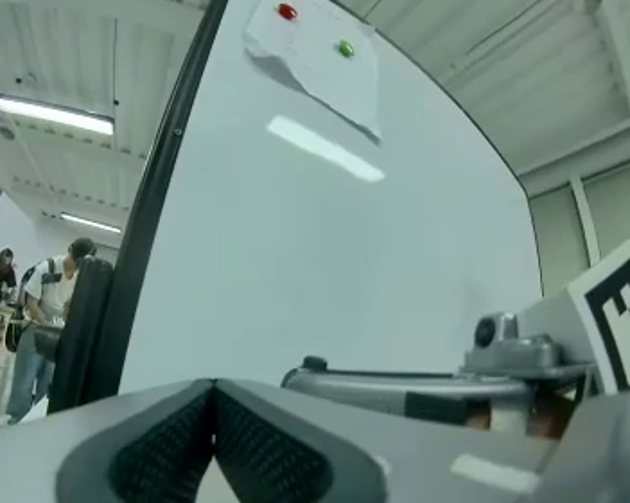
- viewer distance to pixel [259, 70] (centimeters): 24.1
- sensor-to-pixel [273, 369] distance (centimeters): 18.8
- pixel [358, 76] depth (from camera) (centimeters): 35.2
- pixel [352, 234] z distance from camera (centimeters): 26.6
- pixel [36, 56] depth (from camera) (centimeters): 105.8
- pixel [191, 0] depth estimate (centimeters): 111.7
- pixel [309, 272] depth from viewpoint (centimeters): 22.5
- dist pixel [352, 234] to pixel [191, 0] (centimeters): 179.3
